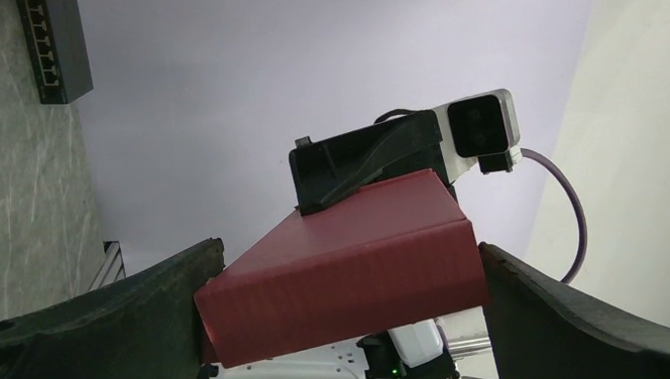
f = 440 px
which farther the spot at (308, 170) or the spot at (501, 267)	The spot at (308, 170)
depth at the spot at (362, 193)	23.3 cm
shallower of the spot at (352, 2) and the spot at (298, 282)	The spot at (298, 282)
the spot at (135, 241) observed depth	74.0 cm
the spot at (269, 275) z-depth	12.2 cm
